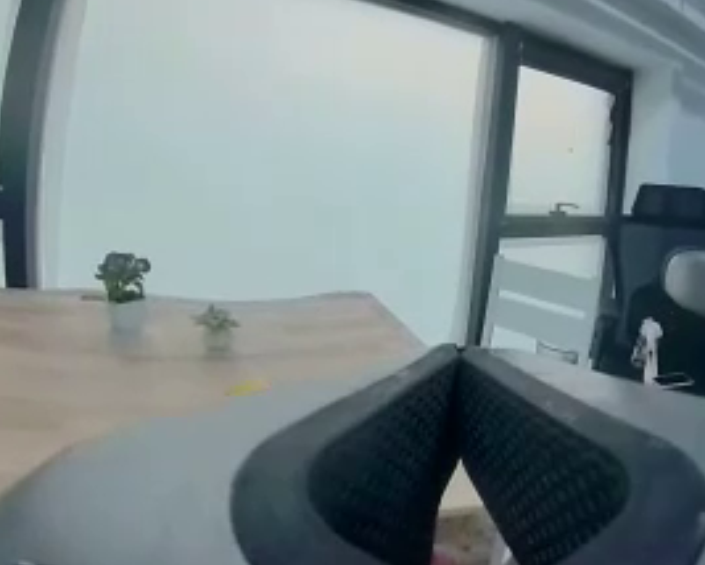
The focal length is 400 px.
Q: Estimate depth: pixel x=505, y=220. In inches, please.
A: Roughly 63.6in from the viewpoint.
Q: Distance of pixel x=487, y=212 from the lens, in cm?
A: Looks like 155.8cm.
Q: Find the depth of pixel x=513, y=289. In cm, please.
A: I'd say 123.8cm.
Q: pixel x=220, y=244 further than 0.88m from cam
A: Yep.
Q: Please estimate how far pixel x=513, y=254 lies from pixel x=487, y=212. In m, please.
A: It comes to 0.285m.
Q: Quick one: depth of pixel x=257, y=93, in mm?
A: 1237mm or so.
